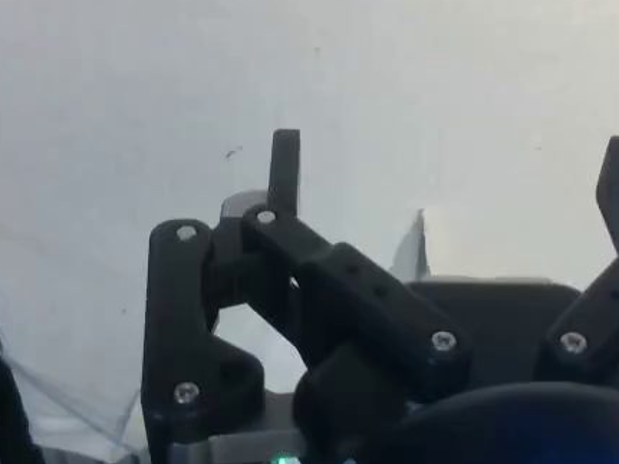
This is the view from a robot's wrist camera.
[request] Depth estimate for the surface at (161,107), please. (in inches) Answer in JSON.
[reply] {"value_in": 25.3}
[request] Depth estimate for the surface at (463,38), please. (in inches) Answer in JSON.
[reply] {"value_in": 23.1}
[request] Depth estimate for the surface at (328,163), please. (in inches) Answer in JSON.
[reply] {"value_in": 26.3}
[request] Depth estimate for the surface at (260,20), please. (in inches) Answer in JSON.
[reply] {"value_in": 23.2}
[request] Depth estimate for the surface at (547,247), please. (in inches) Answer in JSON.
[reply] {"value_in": 28.2}
